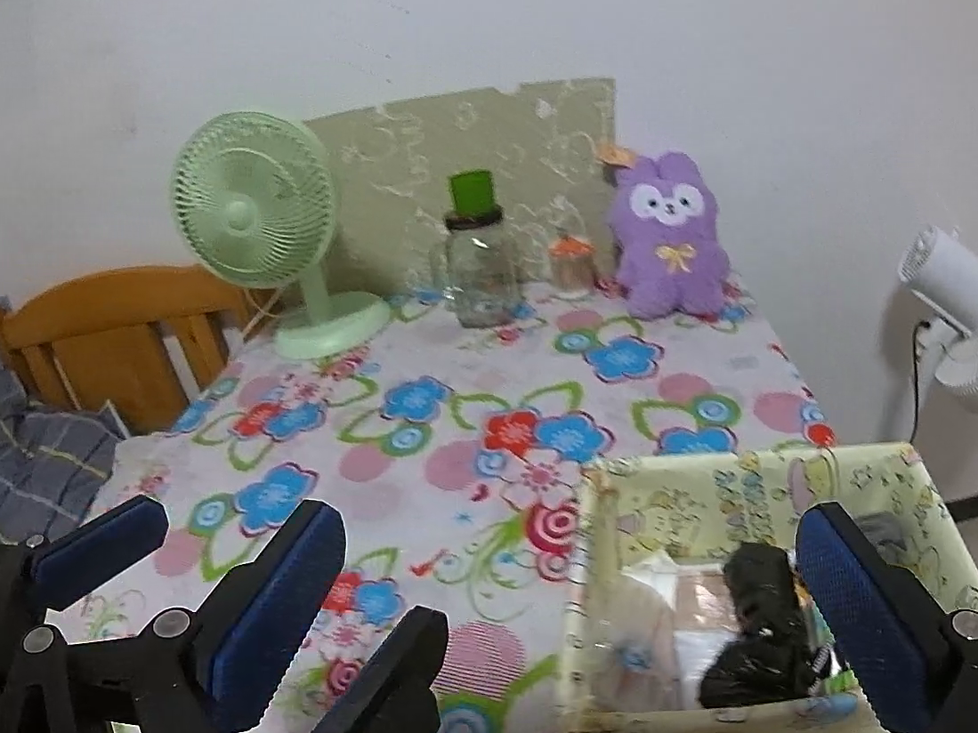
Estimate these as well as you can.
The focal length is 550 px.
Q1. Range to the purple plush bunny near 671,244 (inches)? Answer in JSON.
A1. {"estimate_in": 24.7}

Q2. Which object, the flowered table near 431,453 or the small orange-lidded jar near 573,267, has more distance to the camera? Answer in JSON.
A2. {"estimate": "small orange-lidded jar"}

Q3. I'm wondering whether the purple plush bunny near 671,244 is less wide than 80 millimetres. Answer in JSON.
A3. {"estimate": false}

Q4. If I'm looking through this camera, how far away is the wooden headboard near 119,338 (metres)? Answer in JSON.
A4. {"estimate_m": 0.797}

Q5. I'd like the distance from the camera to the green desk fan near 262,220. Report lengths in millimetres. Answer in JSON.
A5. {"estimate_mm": 511}

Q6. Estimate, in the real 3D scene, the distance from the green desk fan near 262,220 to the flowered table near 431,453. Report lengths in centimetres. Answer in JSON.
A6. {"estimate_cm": 31.4}

